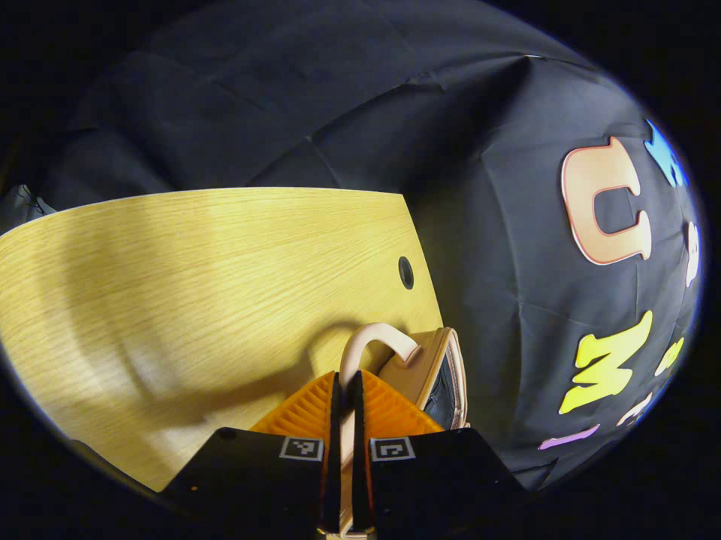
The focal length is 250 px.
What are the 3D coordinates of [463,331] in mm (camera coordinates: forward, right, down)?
(510, 242, 161)

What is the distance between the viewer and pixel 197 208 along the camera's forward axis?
109mm

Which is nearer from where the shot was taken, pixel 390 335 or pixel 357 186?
pixel 390 335

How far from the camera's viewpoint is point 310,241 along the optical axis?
192 millimetres

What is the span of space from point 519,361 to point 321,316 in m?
0.538

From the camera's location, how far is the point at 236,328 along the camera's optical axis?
4.64 inches

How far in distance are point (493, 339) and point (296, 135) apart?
0.702 m

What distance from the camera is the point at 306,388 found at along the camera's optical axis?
114mm

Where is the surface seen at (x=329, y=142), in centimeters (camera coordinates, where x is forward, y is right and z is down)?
(50.9, -7.4, -35.6)

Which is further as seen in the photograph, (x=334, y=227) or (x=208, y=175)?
(x=208, y=175)

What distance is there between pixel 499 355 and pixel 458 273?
0.256 meters

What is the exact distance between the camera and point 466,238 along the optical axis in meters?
0.456

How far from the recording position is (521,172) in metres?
0.361

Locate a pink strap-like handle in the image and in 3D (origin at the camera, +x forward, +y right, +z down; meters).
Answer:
[387,333], at (0.174, 0.020, 0.054)

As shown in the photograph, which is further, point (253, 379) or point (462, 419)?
point (462, 419)

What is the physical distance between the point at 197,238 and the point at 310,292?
0.310ft

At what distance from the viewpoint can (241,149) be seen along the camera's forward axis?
0.465 metres

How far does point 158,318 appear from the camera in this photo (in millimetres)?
81
